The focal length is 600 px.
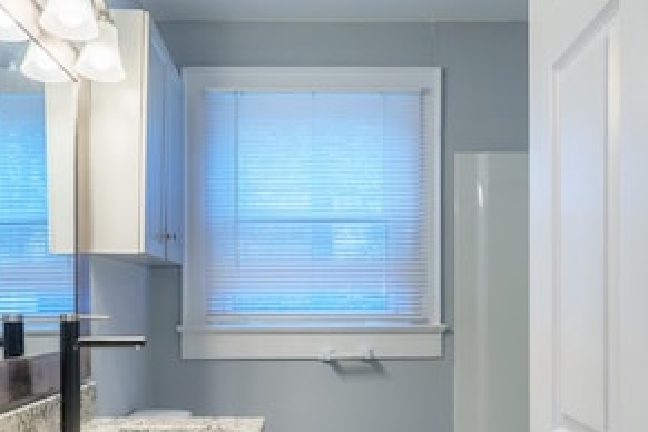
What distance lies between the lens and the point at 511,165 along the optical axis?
8.55 ft

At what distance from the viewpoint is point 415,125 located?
8.74ft

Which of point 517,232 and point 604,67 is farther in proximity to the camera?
point 517,232

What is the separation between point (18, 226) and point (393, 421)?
5.58 feet

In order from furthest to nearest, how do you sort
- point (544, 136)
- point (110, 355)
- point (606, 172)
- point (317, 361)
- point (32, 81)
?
point (317, 361) → point (110, 355) → point (32, 81) → point (544, 136) → point (606, 172)

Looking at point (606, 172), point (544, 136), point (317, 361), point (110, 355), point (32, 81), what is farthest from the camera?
point (317, 361)

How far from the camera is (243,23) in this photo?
8.84 feet

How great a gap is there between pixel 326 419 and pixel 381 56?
5.12ft

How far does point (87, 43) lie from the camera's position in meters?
1.63

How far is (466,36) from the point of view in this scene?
2.72 m

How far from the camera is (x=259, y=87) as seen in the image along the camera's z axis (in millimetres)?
2636

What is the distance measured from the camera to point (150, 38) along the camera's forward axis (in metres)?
1.91

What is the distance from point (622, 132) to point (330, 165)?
73.7 inches

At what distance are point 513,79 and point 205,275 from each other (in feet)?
5.10

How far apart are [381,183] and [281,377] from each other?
93cm

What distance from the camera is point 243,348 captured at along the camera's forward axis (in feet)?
8.04

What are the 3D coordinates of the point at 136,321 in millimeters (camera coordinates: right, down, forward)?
(-744, 430, 2321)

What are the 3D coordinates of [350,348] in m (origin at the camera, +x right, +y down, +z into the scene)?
(0.11, 0.57, 2.47)

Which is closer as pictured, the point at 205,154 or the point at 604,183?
the point at 604,183

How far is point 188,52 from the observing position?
267 centimetres

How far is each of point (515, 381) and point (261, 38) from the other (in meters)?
1.81

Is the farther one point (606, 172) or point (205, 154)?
point (205, 154)

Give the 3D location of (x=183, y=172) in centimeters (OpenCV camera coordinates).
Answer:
(-59, -16, 254)
